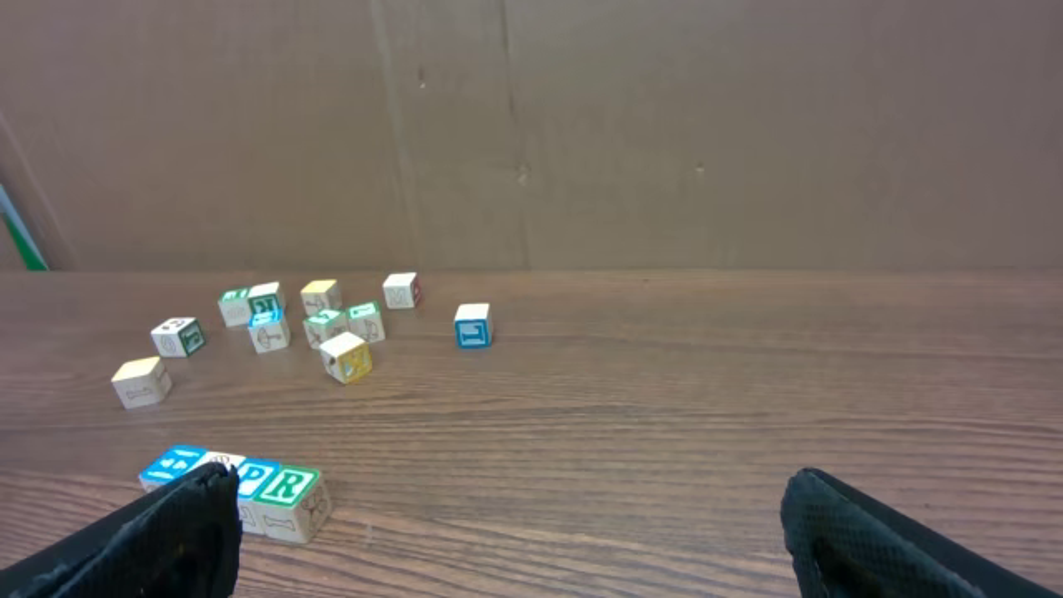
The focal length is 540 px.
### Find the distance between the green-faced cube @ (x=293, y=504) and the wooden cube @ (x=344, y=349). (Unit: metres)
The distance is about 0.172m.

### What's the grasp width for the wooden cube @ (x=344, y=349) in metres?
My estimate is 0.040m.

### The green-faced cube @ (x=293, y=504): how wide in metres?
0.047m

### Which object lies further away from the lens, the blue-faced cube @ (x=474, y=329) or the green-faced cube @ (x=293, y=504)?
It would be the blue-faced cube.

